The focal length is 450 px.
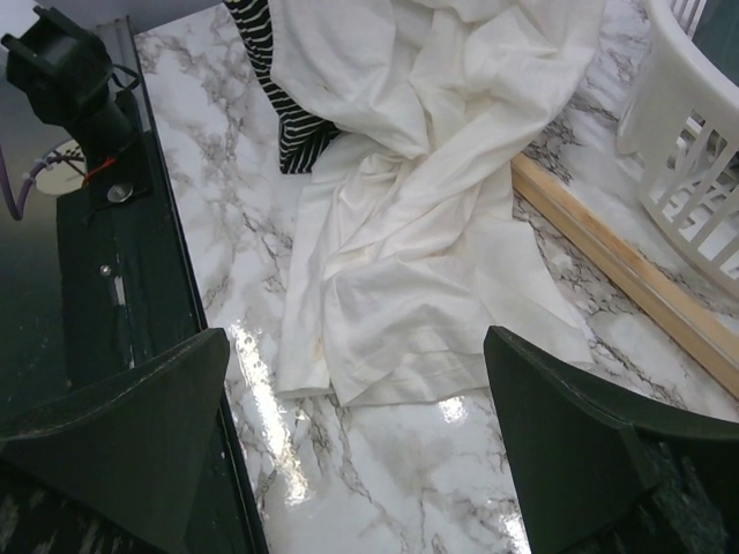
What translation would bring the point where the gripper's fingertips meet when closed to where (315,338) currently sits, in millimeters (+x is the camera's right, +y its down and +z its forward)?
(-41, 30, 229)

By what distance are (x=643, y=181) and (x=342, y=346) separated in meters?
0.305

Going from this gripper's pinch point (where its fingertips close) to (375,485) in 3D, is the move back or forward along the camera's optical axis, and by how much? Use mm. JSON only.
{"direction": "forward", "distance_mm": 190}

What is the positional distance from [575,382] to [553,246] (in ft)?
1.155

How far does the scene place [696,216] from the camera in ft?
1.157

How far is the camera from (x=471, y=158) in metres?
0.406

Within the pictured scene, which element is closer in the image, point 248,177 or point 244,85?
point 248,177

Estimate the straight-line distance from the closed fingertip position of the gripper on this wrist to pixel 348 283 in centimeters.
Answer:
21.3

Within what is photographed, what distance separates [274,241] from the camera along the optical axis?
460mm

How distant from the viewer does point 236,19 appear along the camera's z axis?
36.8 centimetres

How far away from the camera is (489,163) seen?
1.336 feet

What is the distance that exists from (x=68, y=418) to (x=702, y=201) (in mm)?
408

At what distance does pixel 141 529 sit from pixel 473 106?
412 millimetres

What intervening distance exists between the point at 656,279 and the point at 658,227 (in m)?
0.095

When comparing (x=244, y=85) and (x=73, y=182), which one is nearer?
(x=73, y=182)

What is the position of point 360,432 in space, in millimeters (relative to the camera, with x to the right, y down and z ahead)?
(-9, 121, 359)

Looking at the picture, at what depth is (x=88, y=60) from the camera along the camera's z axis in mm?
453

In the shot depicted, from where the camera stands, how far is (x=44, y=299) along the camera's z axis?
45.9cm

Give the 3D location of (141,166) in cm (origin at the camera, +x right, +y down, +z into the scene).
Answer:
(-27.3, -13.3, 53.1)

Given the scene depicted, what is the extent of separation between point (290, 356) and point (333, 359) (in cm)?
4.5

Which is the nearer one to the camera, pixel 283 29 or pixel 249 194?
pixel 283 29

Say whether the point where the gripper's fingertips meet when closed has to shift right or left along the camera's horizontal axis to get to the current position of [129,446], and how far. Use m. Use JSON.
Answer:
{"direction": "left", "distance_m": 0.042}

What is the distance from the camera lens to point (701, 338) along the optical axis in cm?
32.9

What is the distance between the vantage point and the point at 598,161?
1.508ft

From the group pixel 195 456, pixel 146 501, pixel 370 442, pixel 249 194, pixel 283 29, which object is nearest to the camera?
pixel 146 501

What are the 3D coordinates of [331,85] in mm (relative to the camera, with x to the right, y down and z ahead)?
(-36, -173, 403)

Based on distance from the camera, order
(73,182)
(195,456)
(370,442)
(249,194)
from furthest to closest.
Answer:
(73,182)
(249,194)
(370,442)
(195,456)
